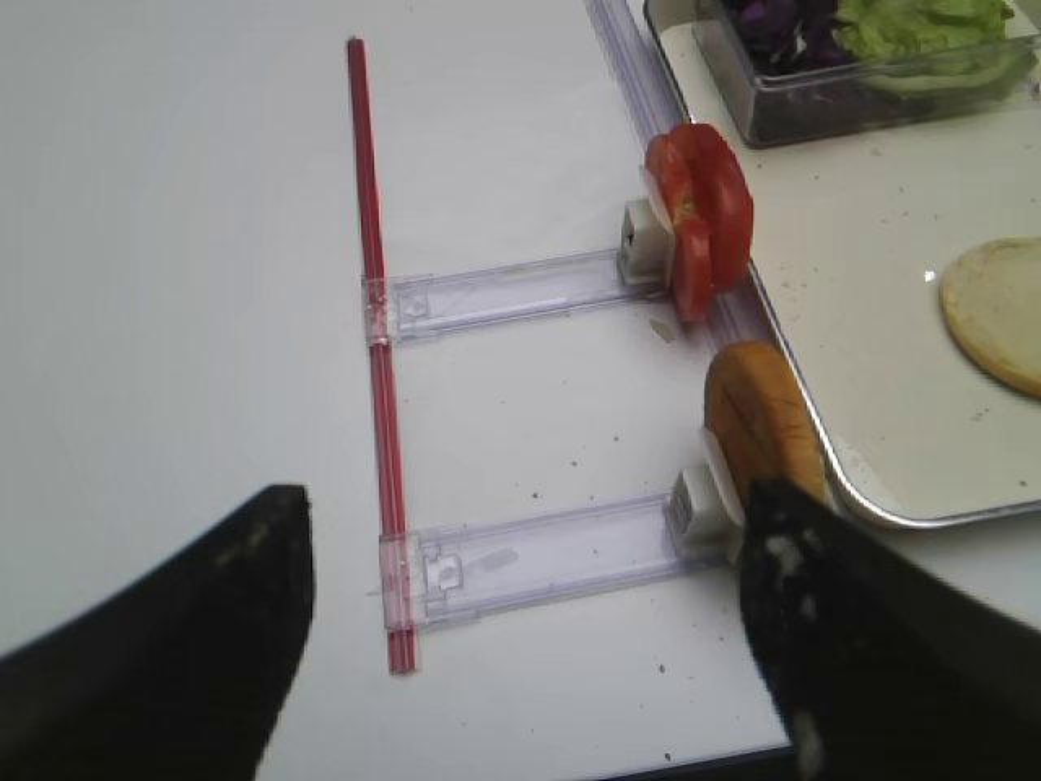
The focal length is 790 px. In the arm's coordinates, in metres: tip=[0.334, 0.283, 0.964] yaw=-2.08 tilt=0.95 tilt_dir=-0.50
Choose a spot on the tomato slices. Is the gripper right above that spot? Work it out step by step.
Tomato slices: pixel (701, 236)
Spot straight below the gripper: (531, 737)
Gap right in the picture: about 0.078 m
Gap up in the picture: about 0.188 m
Picture right, in the arm's axes = (cos(yaw), sin(yaw)) = (cos(-2.08), sin(-2.08)) = (-0.487, -0.873)
Picture up, in the arm's axes = (-sin(yaw), cos(yaw)) = (0.873, -0.487)
Move = gap right * picture right + gap up * picture up = 0.078 * (-0.487, -0.873) + 0.188 * (0.873, -0.487) = (0.126, -0.160) m
New position = tip + move = (0.334, 0.283) + (0.126, -0.160) = (0.460, 0.123) m
Length of the move = sqrt(0.126^2 + (-0.160)^2) = 0.204 m
Lined up (within 0.02 m)? 0.204 >= 0.02, so no
